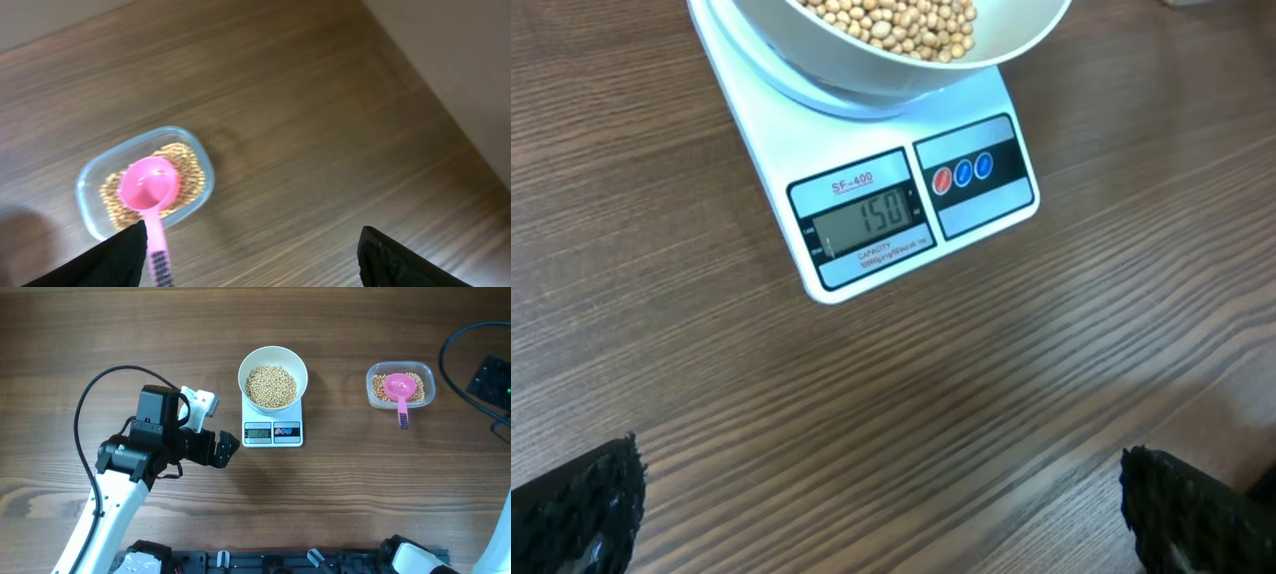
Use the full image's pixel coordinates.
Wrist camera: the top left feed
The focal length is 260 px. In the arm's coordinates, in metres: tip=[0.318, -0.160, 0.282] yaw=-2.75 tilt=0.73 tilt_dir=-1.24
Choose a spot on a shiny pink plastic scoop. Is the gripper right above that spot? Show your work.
Shiny pink plastic scoop: pixel (148, 190)
Where the gripper would land: (242, 226)
Offset right in the picture ≈ -0.126 m
Offset up in the picture ≈ 0.046 m
Picture right, in the arm's axes = (cos(yaw), sin(yaw)) = (cos(-2.75), sin(-2.75)) = (-0.924, -0.382)
Picture up, in the arm's axes = (-sin(yaw), cos(yaw)) = (0.382, -0.924)
Move = offset right * picture right + offset up * picture up = -0.126 * (-0.924, -0.382) + 0.046 * (0.382, -0.924) = (0.134, 0.006) m
New position = tip + move = (0.318, -0.160) + (0.134, 0.006) = (0.452, -0.154) m
Length of the move = sqrt(0.134^2 + 0.006^2) = 0.134 m
Lined up (within 0.02 m)? 0.134 >= 0.02, so no
